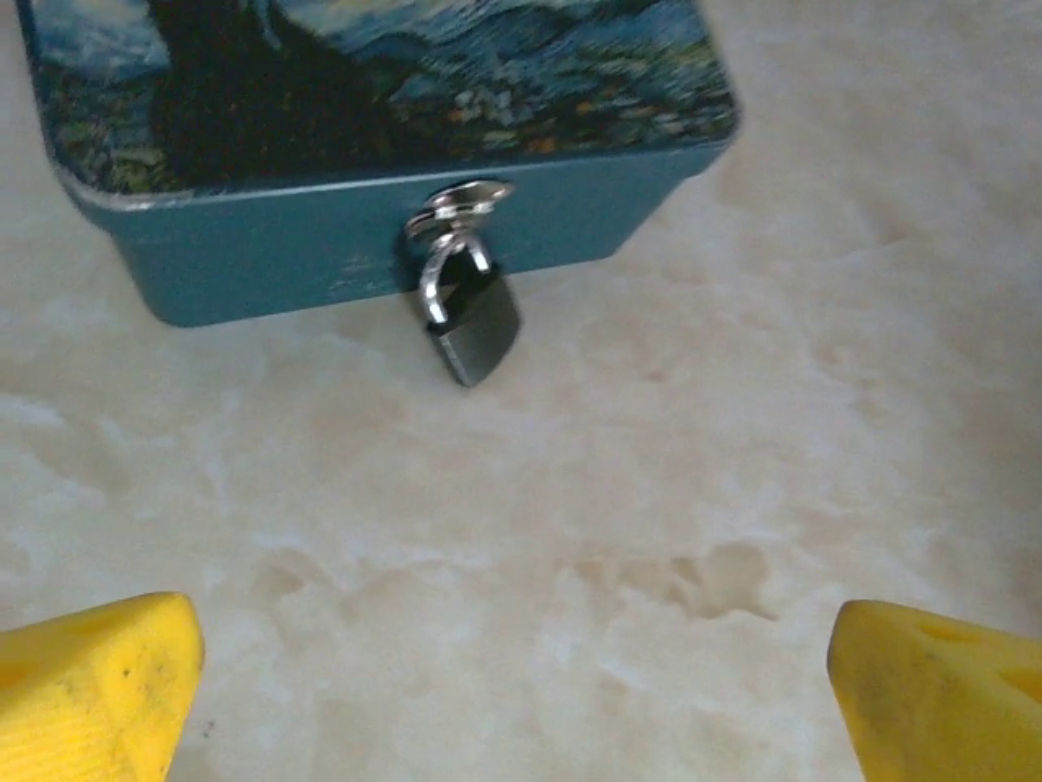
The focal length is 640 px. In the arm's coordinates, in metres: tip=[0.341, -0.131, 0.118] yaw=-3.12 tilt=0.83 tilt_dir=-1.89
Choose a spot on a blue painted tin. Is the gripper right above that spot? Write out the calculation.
Blue painted tin: pixel (254, 145)
Where the gripper would land: (390, 615)
Offset right in the picture ~ -0.048 m
Offset up in the picture ~ 0.096 m
Picture right, in the arm's axes = (cos(yaw), sin(yaw)) = (cos(-3.12), sin(-3.12)) = (-1.000, -0.022)
Picture up, in the arm's axes = (-sin(yaw), cos(yaw)) = (0.022, -1.000)
Move = offset right * picture right + offset up * picture up = -0.048 * (-1.000, -0.022) + 0.096 * (0.022, -1.000) = (0.050, -0.095) m
Goal = tip + move = (0.341, -0.131) + (0.050, -0.095) = (0.391, -0.226) m
Distance to move = sqrt(0.050**2 + (-0.095)**2) = 0.107 m
Lined up (within 0.02 m)? 0.107 >= 0.02, so no
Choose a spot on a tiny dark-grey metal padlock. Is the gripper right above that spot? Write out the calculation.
Tiny dark-grey metal padlock: pixel (472, 325)
Where the gripper would land: (390, 615)
Offset right in the picture ~ 0.015 m
Offset up in the picture ~ 0.085 m
Picture right, in the arm's axes = (cos(yaw), sin(yaw)) = (cos(-3.12), sin(-3.12)) = (-1.000, -0.022)
Picture up, in the arm's axes = (-sin(yaw), cos(yaw)) = (0.022, -1.000)
Move = offset right * picture right + offset up * picture up = 0.015 * (-1.000, -0.022) + 0.085 * (0.022, -1.000) = (-0.013, -0.085) m
Goal = tip + move = (0.341, -0.131) + (-0.013, -0.085) = (0.328, -0.216) m
Distance to move = sqrt((-0.013)**2 + (-0.085)**2) = 0.086 m
Lined up (within 0.02 m)? 0.086 >= 0.02, so no
